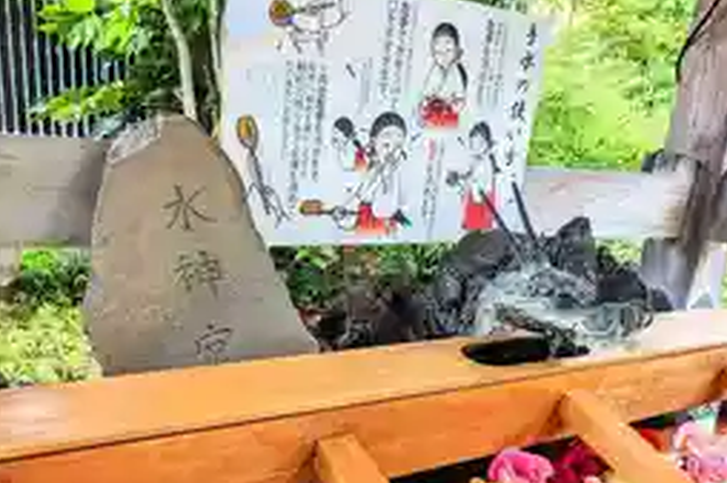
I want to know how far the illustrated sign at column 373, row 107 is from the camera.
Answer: Maybe 4.6 ft.
